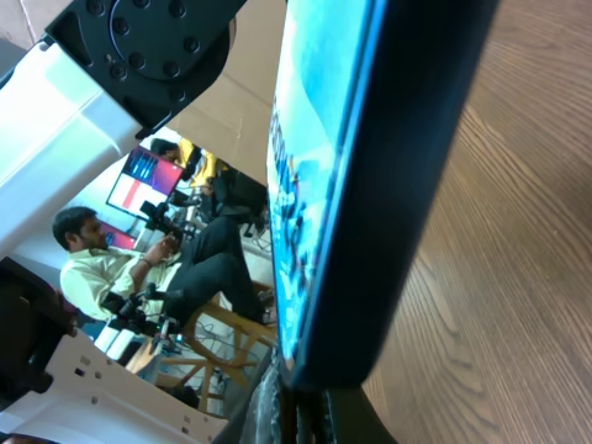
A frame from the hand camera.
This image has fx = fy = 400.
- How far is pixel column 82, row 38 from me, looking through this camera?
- 0.18 metres.
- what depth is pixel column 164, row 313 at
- 1.83 metres.
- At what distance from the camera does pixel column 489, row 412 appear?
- 0.35 metres.
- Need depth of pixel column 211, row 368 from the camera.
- 2.36 metres.
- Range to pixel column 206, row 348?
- 2.28 metres.
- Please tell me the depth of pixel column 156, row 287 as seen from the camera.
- 1.87 metres.
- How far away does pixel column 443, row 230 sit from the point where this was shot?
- 0.52 metres.
